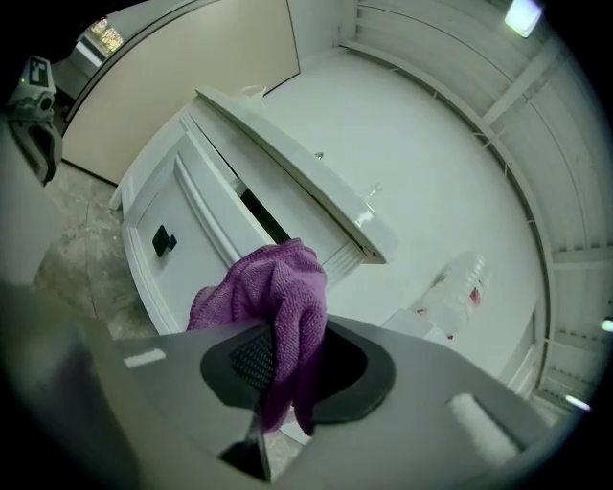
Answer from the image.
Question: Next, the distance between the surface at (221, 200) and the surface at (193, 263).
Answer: ~0.079 m

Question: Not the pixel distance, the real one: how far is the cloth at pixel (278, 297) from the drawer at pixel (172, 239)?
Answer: Roughly 0.162 m in a straight line.

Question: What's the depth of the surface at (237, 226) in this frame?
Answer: Maybe 0.131 m.

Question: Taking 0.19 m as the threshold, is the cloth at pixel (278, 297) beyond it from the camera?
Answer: No.

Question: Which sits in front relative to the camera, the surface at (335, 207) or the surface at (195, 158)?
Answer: The surface at (195, 158) is nearer.

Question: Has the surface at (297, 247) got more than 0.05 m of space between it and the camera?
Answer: Yes.

